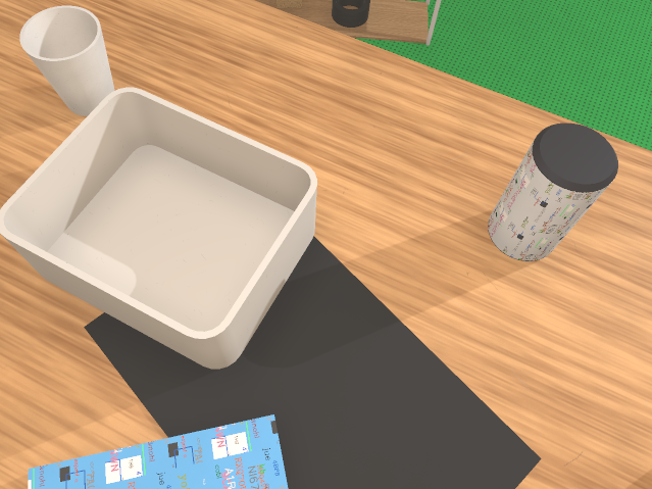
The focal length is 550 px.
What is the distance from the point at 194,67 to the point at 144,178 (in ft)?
0.512

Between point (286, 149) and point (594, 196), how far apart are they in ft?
0.958

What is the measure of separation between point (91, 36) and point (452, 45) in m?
1.266

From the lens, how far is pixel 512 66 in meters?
1.583

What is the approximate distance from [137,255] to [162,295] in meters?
0.048

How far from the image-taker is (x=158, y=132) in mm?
536

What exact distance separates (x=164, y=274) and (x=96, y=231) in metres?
0.080

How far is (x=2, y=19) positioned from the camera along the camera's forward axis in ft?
2.115

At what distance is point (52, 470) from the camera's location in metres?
0.403

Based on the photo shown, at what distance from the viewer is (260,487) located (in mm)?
404

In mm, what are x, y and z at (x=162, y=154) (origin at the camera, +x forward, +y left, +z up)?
(557, 163, 90)

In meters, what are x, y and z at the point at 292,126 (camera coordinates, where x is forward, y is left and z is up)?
(0.587, 0.036, 0.124)

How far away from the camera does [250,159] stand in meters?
0.495

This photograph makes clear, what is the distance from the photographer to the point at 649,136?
1.482 metres

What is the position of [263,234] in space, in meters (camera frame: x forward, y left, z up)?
(0.518, 0.058, 0.009)

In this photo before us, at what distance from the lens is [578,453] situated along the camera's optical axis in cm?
43.9

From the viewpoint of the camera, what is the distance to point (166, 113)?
1.644 feet
